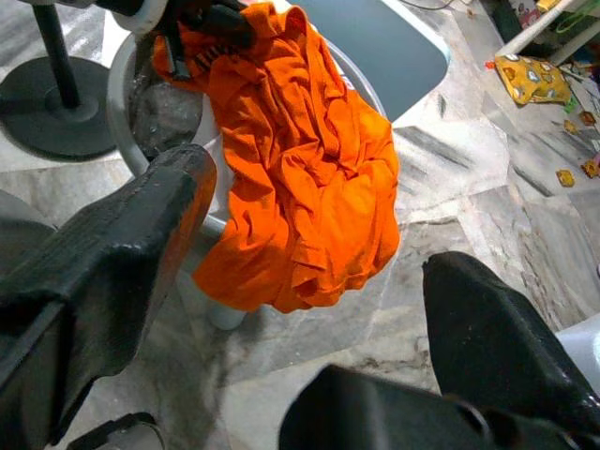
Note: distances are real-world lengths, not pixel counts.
1. Work out how far pixel 381,241 is from pixel 401,338. A rough figure will do.
681 mm
2. Depth of pixel 334,98 from the viewer? A rough figure will do.
402 mm
3. What is the Euclidean distance between pixel 223,301 and pixel 328,382? A rough figure will do.
321 mm
4. Guess how far pixel 185,32 is from the lens. A rough figure will do.
369 mm
5. distance camera pixel 401,338
A rough figure will do.
989 mm
6. Depth check: is pixel 381,241 in front of pixel 365,26 from the camera's point of view? Return a boolean.
true
7. How far from the camera would you say pixel 328,382 is? A rough figure will do.
50 mm
